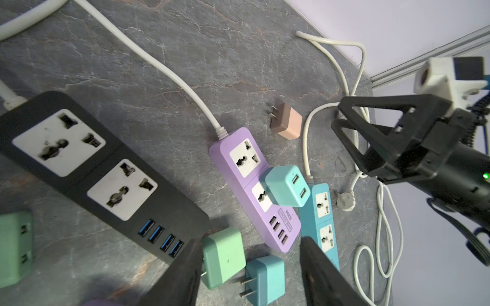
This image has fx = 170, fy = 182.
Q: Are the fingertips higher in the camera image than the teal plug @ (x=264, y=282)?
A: Yes.
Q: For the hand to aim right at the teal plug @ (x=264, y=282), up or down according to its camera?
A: Down.
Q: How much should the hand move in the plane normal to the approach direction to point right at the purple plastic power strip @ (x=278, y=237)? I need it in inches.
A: Right: 1.6 inches and down: 4.1 inches.
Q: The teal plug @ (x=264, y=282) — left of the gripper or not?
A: No.
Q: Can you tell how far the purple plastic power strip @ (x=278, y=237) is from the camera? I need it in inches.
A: 8.7 inches.
